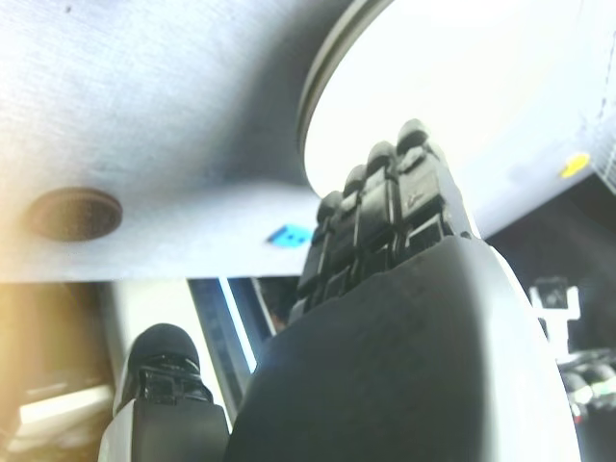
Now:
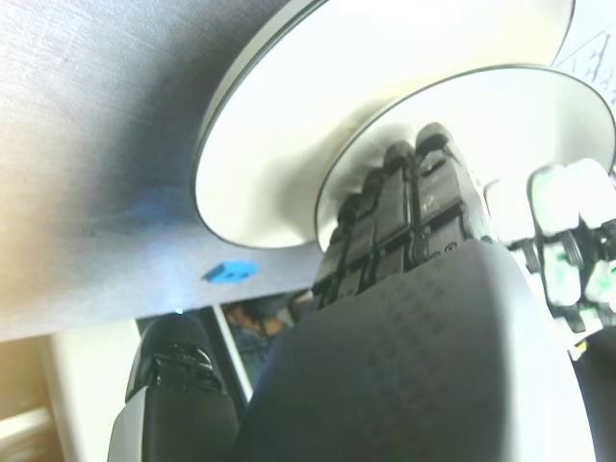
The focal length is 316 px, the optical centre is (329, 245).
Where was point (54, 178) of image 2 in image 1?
[198, 115]
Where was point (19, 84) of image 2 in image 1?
[202, 34]
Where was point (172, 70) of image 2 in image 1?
[292, 31]
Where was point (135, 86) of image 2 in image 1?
[267, 42]
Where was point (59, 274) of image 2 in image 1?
[172, 212]
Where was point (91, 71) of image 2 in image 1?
[245, 28]
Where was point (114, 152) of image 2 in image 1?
[240, 97]
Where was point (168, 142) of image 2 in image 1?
[276, 93]
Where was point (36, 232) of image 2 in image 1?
[172, 165]
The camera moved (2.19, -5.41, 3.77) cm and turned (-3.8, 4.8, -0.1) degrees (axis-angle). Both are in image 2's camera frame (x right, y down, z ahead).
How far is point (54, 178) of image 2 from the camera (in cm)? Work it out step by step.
In image 1: (198, 115)
Lens distortion: small
Corrected for the turn = (198, 115) rotated by (3.8, -4.8, 0.1) degrees = (161, 84)
Parallax in x = 161 − 54 = 107 px
Pixels from centre = 161 − 329 = -168 px
Depth = (focal length × move right − pixels from centre × move ahead) ÷ parallax = (316 × 2.19 − (-168) × 3.77) ÷ 107 = (692.04 − (-633.36)) ÷ 107 = 1325.4 ÷ 107 = 12.4 cm
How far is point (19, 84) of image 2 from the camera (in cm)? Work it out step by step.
In image 1: (202, 34)
Lens distortion: too large to triangulate
Depth by eye ≈ 8.6 cm
